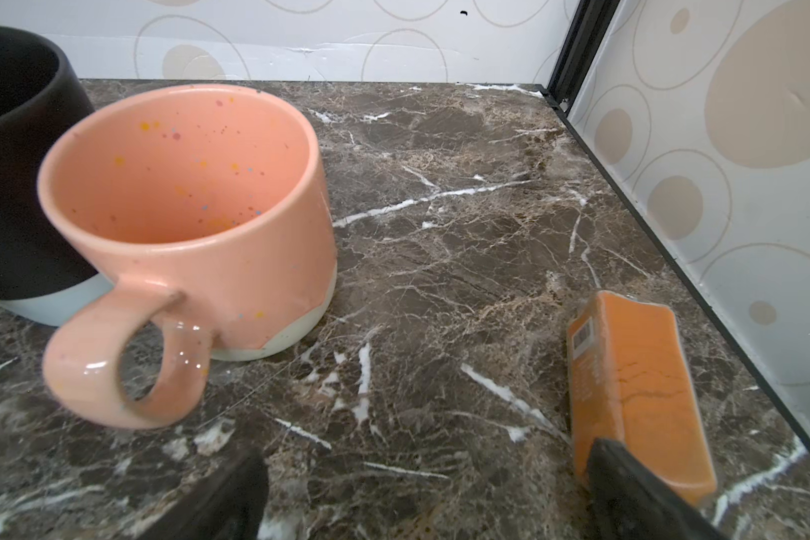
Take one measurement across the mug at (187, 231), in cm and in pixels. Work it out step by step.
Physical size ≈ 12.6 cm
Endpoints: (183, 86), (192, 409)
Size in the image = √((192 − 183)² + (409 − 86)²) = 323 px
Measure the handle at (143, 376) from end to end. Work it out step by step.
Physical size ≈ 4.5 cm
Endpoints: (88, 305), (177, 419)
Size in the image = √((177 − 88)² + (419 − 305)²) = 145 px
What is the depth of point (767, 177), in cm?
25.4
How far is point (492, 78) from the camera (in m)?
0.425
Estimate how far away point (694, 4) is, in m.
0.290
